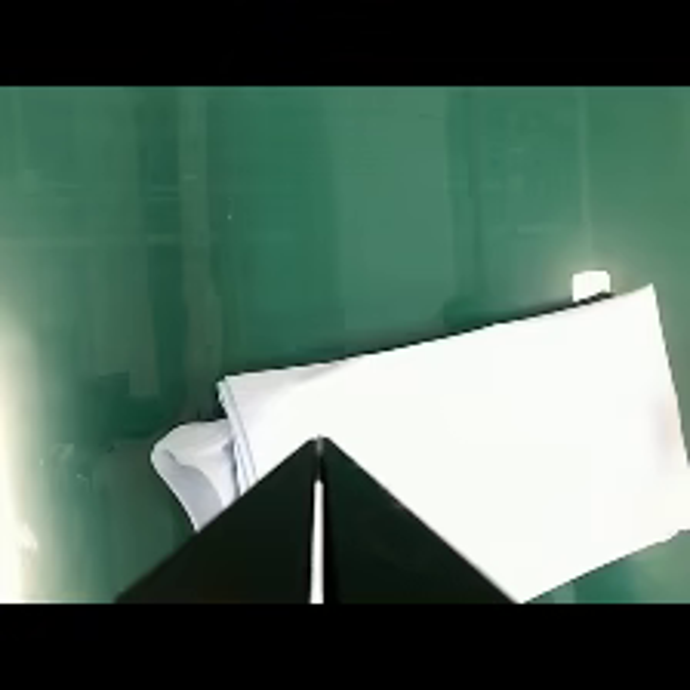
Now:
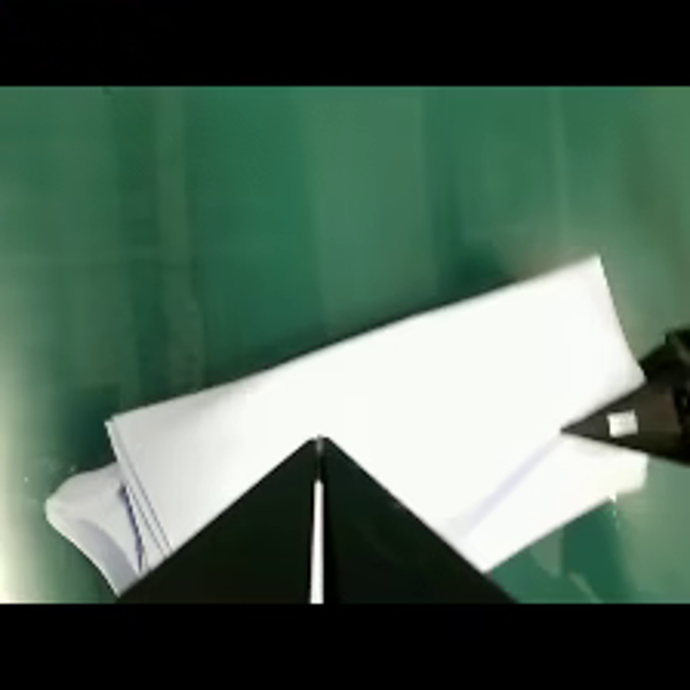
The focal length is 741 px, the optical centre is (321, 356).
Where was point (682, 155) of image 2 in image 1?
out of view
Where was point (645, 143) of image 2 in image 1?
out of view
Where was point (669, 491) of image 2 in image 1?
out of view
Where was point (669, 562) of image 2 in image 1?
out of view
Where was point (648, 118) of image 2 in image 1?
out of view
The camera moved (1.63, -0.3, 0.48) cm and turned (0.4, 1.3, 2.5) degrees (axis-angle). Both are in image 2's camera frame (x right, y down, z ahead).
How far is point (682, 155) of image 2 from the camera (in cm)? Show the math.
In image 1: out of view, so can't triangulate
Estimated depth ≈ 59.7 cm
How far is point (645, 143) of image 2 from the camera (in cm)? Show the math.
In image 1: out of view, so can't triangulate
Estimated depth ≈ 58.7 cm
